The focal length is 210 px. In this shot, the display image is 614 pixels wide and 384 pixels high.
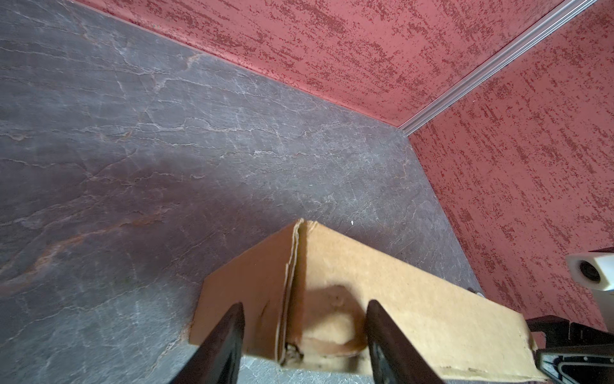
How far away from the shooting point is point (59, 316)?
148 millimetres

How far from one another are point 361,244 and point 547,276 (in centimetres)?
75.4

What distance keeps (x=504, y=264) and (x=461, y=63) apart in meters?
0.54

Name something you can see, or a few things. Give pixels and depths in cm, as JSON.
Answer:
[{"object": "box", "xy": [415, 309], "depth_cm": 12.0}]

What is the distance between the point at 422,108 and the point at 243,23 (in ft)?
2.08

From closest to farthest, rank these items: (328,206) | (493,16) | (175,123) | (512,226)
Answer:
(175,123), (328,206), (493,16), (512,226)

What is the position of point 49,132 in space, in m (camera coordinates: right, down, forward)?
(-0.221, -0.047, 0.186)

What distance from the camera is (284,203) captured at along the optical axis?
0.31 m

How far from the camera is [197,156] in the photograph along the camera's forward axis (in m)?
0.26

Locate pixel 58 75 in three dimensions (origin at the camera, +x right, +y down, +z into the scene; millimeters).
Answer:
(-238, -104, 208)

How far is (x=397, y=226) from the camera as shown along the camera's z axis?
0.47 meters

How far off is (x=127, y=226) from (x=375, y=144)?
1.752 ft

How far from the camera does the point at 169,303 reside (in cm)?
18.7

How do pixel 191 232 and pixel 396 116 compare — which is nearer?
pixel 191 232

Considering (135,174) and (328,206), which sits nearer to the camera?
(135,174)

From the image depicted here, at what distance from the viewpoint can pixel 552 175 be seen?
21.37 inches

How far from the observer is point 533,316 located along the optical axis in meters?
0.57

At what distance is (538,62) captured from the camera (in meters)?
0.56
